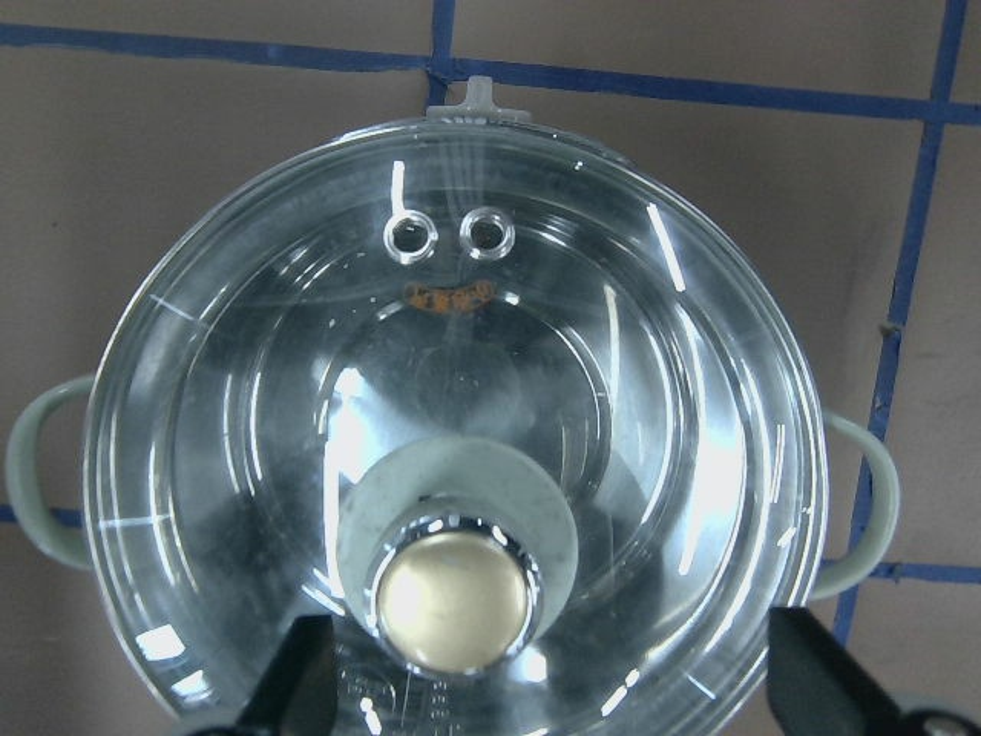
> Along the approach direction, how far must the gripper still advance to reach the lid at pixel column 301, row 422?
~11.7 cm
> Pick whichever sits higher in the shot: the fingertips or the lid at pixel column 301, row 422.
the lid at pixel column 301, row 422
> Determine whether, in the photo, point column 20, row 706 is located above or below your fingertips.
below
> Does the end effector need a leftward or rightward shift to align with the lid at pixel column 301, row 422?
left
